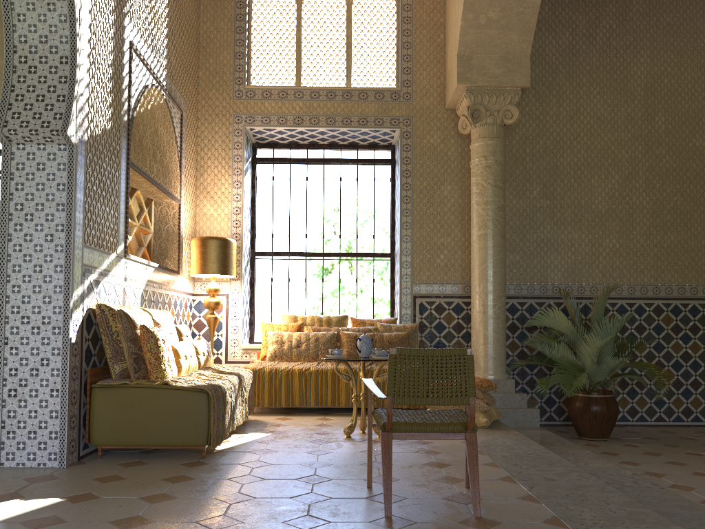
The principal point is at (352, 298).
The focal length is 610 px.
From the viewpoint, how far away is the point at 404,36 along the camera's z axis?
439 inches

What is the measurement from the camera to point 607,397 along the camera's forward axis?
937 cm

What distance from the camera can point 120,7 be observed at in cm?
718

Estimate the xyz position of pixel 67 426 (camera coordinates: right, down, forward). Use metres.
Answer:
(-2.70, 1.21, 5.78)

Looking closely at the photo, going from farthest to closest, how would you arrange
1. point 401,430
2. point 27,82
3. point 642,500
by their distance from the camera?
point 27,82 > point 642,500 > point 401,430

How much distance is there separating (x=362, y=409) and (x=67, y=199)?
4161mm

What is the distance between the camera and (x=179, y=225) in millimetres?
9795

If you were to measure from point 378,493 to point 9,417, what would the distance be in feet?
11.7

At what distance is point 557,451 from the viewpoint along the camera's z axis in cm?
769

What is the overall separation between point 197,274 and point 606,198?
7.37m

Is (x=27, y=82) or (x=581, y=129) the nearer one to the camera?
(x=27, y=82)

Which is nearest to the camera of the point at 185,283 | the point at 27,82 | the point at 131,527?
the point at 131,527

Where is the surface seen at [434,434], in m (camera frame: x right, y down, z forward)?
(0.62, 1.03, 4.60)

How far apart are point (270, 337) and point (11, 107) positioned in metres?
5.32

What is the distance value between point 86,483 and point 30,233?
8.04 feet

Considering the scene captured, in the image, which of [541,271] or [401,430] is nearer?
[401,430]

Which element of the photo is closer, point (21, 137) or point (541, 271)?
point (21, 137)

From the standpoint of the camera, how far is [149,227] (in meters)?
9.15

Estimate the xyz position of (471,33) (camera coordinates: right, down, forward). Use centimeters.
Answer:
(191, -427, 982)

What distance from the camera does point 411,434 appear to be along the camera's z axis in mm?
4597

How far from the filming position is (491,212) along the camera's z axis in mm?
10090

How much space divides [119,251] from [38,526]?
12.4ft

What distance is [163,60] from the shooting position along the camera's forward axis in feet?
29.1
